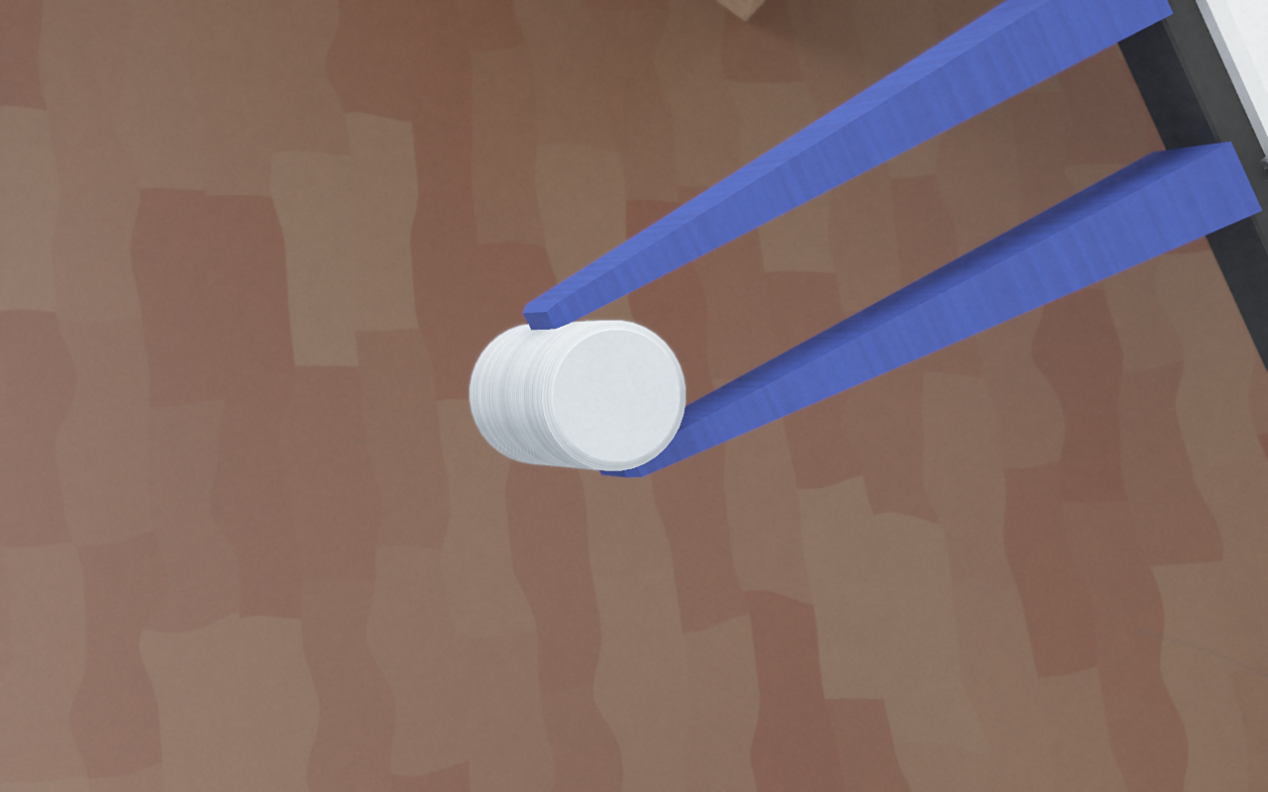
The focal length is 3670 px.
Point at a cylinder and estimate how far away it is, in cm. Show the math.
Pixel: (579, 395)
Edge pixels: (577, 322), (577, 467)
Apparent size = 467 - 322 = 145 px
Real size ≈ 1.9 cm
Distance = focal length * real size / apparent size = 3670 * 1.9 / 145 = 48.1 cm
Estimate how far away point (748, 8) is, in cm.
72.5
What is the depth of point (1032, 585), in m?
0.683
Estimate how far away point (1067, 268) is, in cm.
50.5
